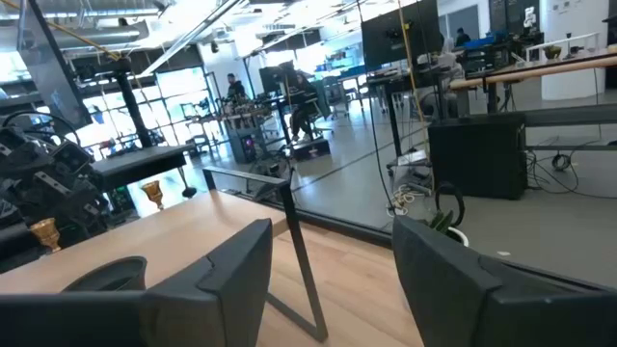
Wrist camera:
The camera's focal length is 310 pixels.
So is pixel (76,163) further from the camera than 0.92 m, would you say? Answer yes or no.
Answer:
no
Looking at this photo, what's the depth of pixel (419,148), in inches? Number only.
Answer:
135.6
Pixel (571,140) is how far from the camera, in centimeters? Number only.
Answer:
247.8
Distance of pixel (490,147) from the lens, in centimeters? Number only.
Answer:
215.4
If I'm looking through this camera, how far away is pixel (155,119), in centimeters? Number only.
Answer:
463.0
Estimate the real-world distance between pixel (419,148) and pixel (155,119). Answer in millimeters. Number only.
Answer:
3728
